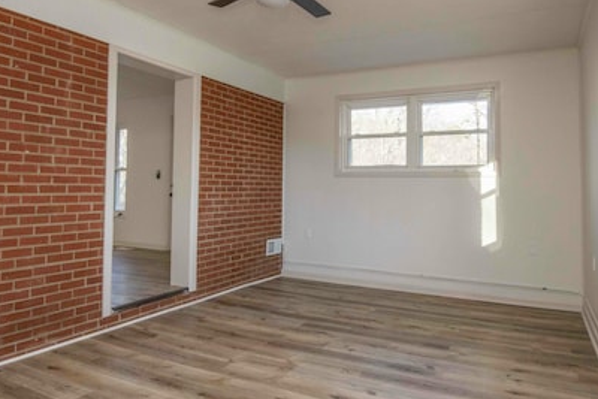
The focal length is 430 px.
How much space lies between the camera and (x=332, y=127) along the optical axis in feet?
17.5

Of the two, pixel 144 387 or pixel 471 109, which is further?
pixel 471 109

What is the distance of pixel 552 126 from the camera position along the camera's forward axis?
4.25m

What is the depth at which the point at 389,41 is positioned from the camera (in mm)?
4025

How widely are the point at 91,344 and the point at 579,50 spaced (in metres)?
4.90

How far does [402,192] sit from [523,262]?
141 centimetres

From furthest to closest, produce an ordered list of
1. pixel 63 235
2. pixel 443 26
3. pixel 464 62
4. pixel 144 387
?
pixel 464 62 → pixel 443 26 → pixel 63 235 → pixel 144 387

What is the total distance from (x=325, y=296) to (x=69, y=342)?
7.89 ft

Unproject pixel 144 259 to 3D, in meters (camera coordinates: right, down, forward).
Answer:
(-2.13, 0.81, 6.05)

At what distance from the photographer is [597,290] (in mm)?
3202

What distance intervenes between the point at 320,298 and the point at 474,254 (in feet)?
5.53

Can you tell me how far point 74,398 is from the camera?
236 cm

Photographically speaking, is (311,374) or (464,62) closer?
(311,374)

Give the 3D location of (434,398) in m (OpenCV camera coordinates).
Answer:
(0.74, 1.07, 2.41)

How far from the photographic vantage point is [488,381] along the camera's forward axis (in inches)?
103

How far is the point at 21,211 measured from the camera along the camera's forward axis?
9.25ft

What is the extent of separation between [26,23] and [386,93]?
3.60 m

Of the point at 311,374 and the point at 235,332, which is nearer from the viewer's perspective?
the point at 311,374

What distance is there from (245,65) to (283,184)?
1603 millimetres

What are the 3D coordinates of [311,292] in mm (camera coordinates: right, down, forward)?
(143, 999, 4789)

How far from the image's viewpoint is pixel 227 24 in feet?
12.2

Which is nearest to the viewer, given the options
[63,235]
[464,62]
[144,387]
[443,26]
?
[144,387]

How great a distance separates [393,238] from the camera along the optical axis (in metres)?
4.98
